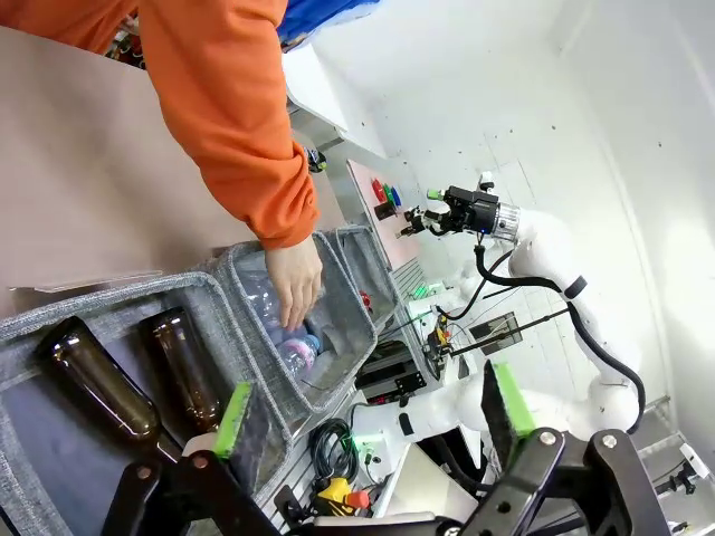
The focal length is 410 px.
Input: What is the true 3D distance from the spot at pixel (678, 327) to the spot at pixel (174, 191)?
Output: It comes to 3.52 m.
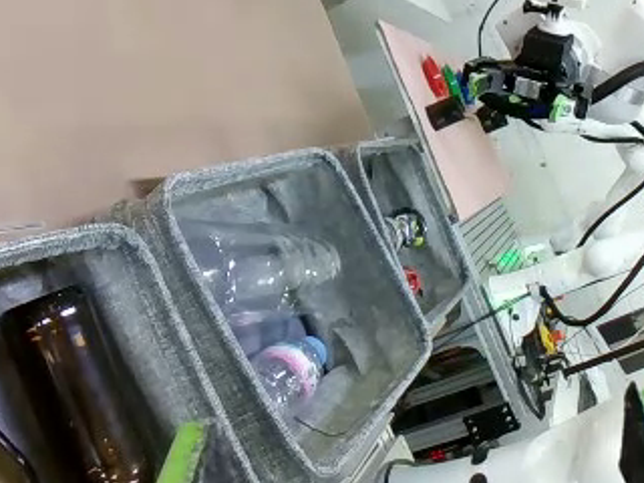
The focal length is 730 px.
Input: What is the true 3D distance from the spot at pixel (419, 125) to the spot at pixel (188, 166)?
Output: It comes to 1.46 m.
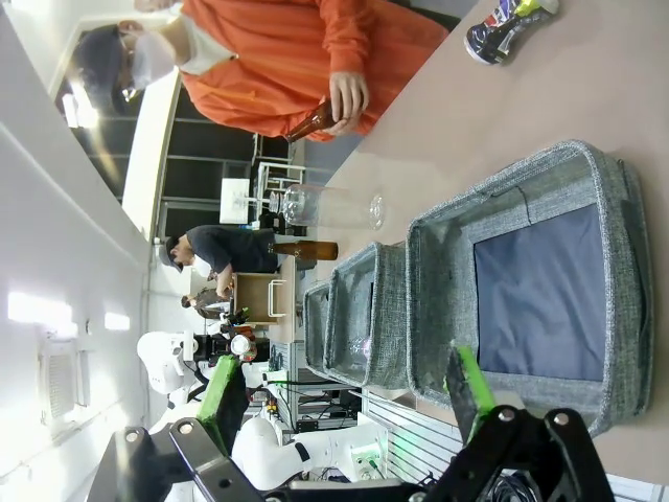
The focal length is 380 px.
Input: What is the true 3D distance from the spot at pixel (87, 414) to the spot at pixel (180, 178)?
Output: It comes to 4.13 m.
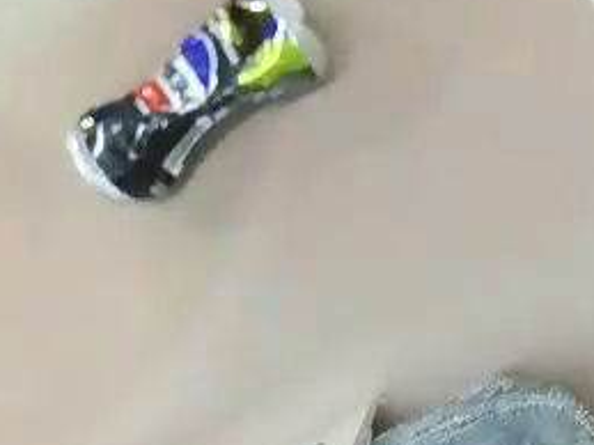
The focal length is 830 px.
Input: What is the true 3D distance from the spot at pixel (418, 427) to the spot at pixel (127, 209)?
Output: It comes to 0.21 m.
